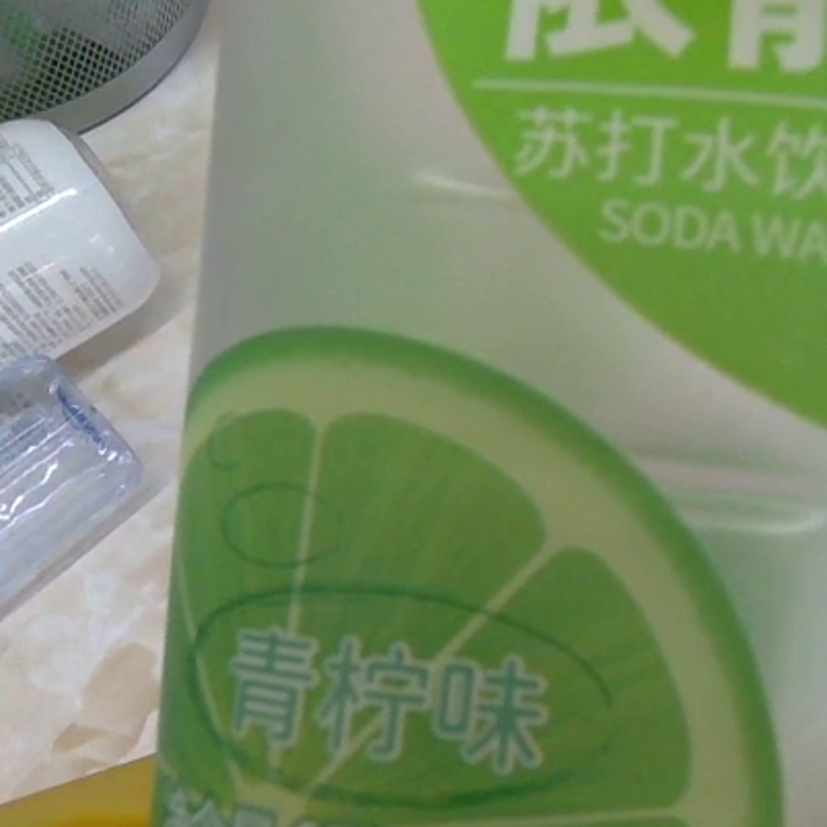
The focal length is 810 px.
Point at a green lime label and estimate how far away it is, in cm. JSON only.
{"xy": [468, 733], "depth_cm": 4.8}
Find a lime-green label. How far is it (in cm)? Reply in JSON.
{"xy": [766, 153], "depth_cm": 4.7}
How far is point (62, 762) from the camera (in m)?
0.255
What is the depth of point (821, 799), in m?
0.046
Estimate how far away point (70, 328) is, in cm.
25.1
